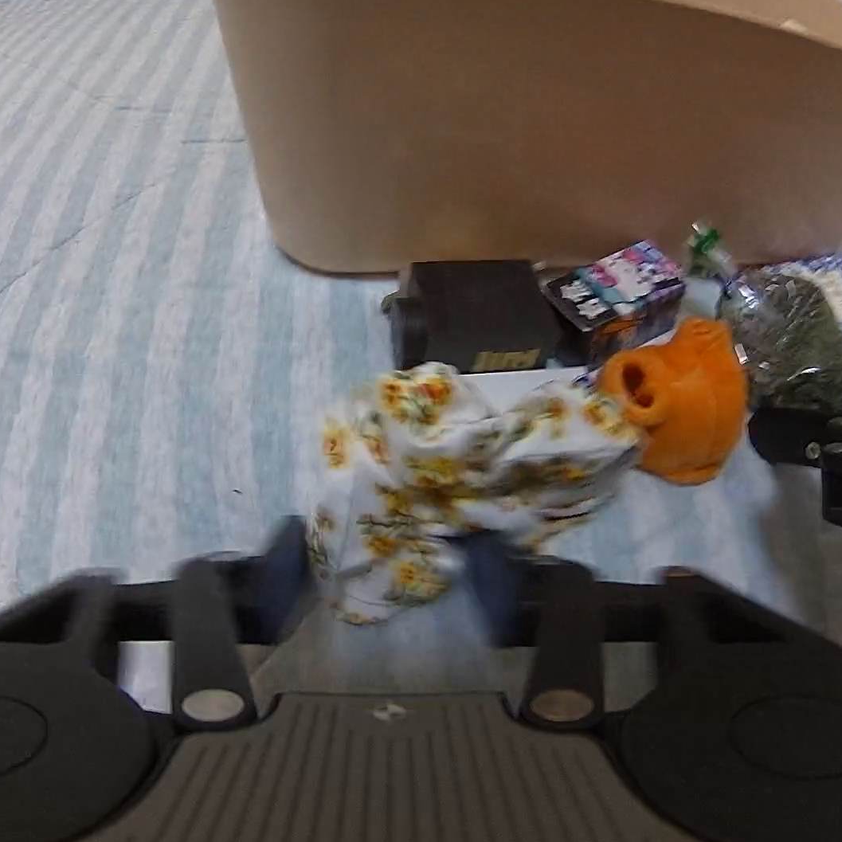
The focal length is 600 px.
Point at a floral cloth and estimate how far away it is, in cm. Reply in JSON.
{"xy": [425, 464], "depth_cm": 12.6}
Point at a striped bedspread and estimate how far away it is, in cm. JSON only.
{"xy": [36, 342], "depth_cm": 18.9}
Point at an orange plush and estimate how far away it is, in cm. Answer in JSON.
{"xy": [682, 389], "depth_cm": 15.6}
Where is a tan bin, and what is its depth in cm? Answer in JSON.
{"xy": [460, 76], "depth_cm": 14.0}
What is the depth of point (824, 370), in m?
0.163
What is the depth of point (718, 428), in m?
0.158
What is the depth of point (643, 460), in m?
0.166
